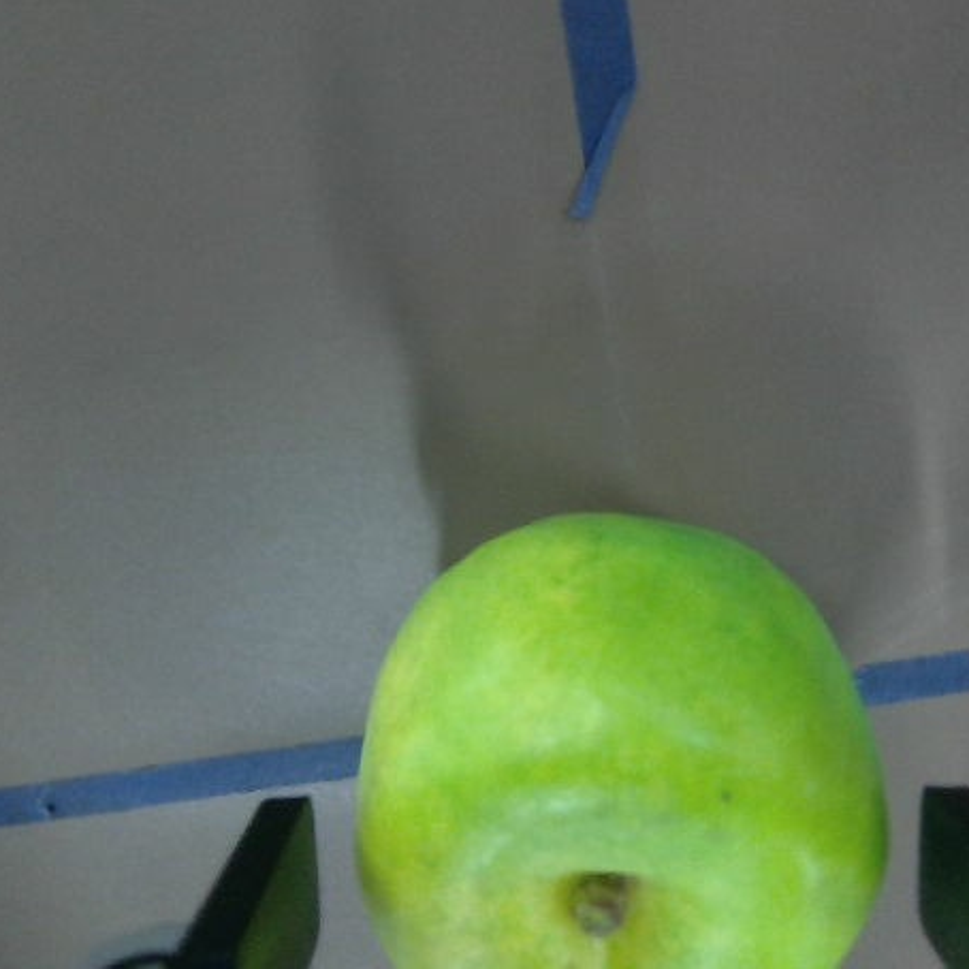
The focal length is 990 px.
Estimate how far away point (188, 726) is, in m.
0.20
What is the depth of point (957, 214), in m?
0.16
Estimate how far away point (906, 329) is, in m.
0.16
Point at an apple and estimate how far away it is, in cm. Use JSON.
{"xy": [622, 767], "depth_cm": 12.1}
